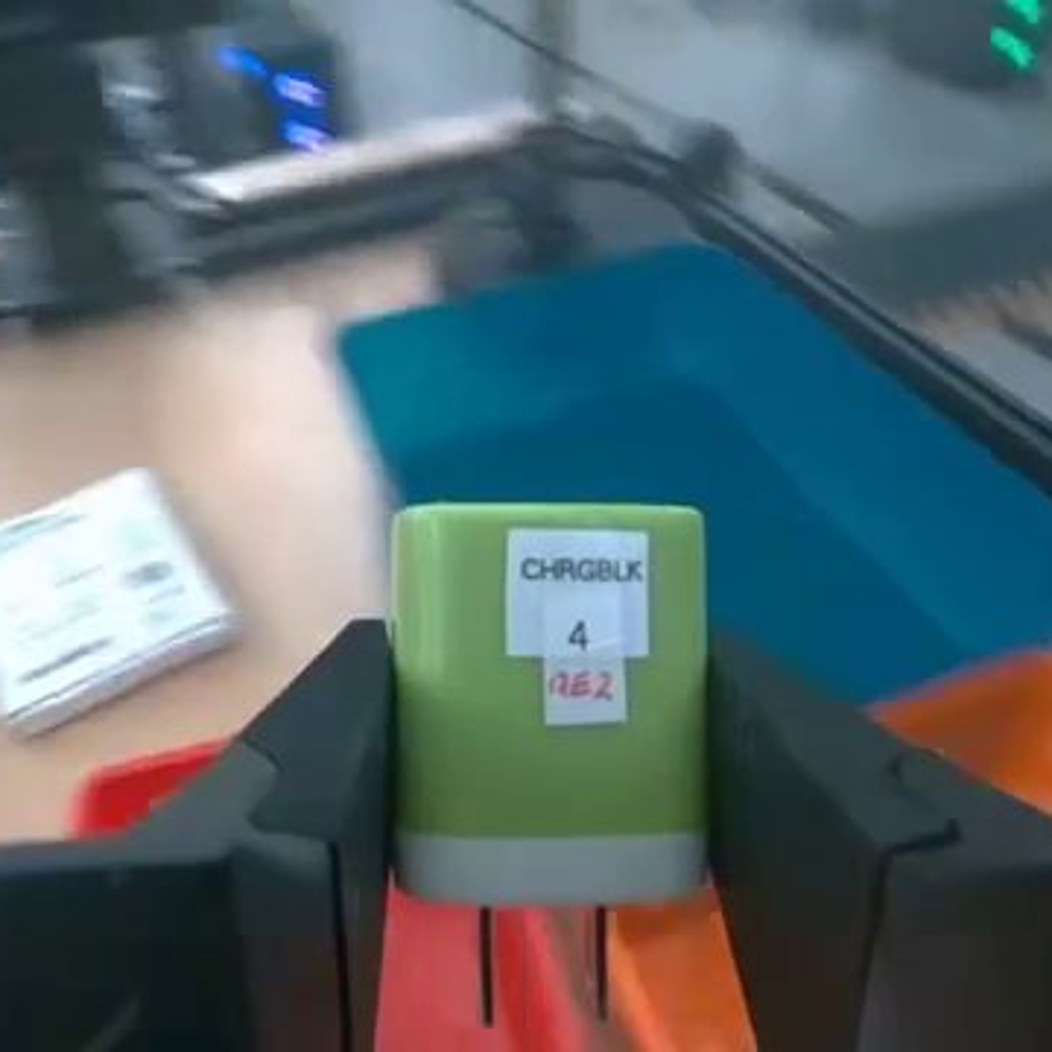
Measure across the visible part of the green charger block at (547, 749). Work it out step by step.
Physical size ≈ 3.7 cm
Opposite edges: (547, 507), (547, 904)
Size in pixels = 904 - 507 = 397 px
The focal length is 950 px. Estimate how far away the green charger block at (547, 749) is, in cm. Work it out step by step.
Distance from the camera = focal length * physical size / size in pixels = 950 * 3.7 / 397 = 8.9 cm
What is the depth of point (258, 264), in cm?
61.5
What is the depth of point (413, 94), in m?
3.138
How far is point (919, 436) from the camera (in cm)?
33.2
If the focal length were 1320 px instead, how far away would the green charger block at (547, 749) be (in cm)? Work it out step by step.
Distance from the camera = focal length * physical size / size in pixels = 1320 * 3.7 / 397 = 12.3 cm
